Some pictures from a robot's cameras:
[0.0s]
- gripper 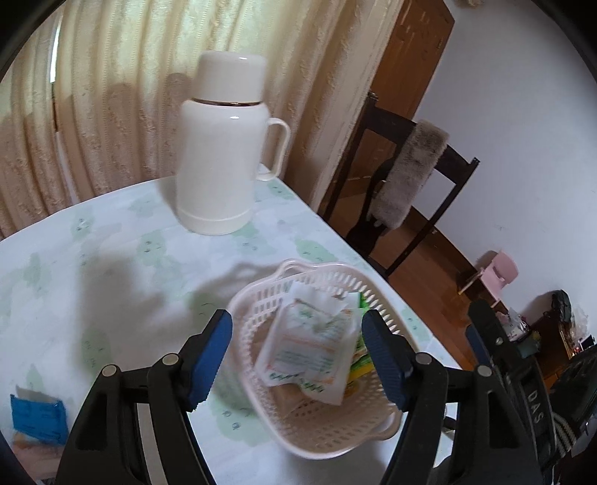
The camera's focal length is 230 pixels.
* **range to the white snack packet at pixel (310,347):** 19.2 centimetres.
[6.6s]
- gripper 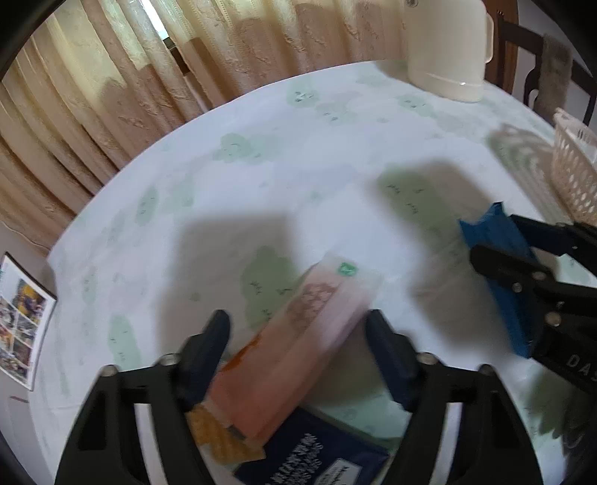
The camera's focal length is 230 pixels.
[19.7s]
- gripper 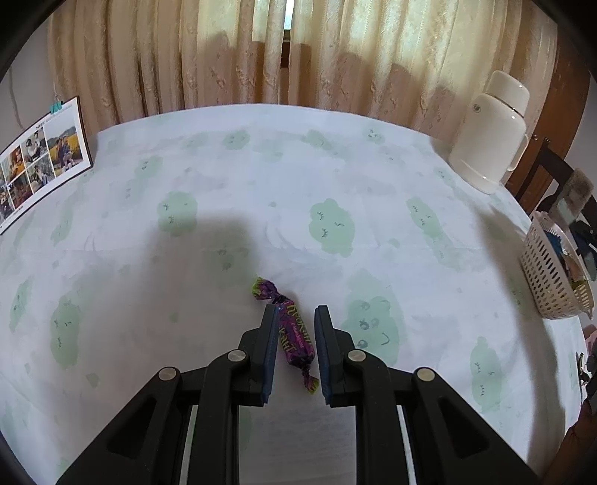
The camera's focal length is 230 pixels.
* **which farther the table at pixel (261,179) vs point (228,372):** The table at pixel (261,179).
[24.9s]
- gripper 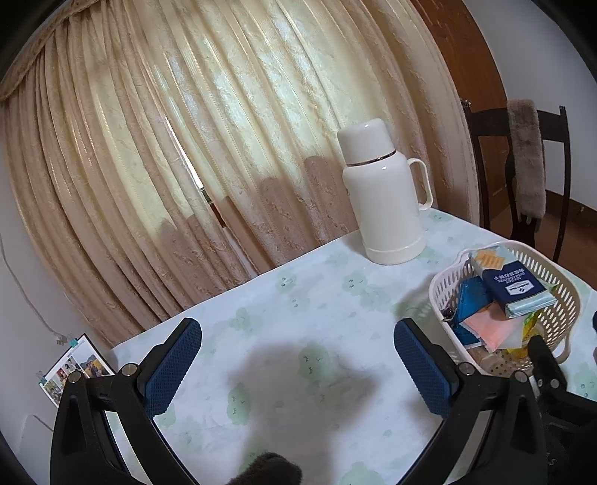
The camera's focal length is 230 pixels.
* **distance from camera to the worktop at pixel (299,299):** 41.3 centimetres.
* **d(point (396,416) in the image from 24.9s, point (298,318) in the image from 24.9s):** 22.7 centimetres.
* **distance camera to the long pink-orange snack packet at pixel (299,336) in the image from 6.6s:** 10.8 centimetres.
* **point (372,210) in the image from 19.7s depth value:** 23.4 centimetres.
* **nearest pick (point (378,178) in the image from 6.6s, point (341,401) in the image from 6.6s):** Point (341,401) in the image from 6.6s.
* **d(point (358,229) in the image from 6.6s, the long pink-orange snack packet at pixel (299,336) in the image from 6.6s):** 8.0 centimetres.
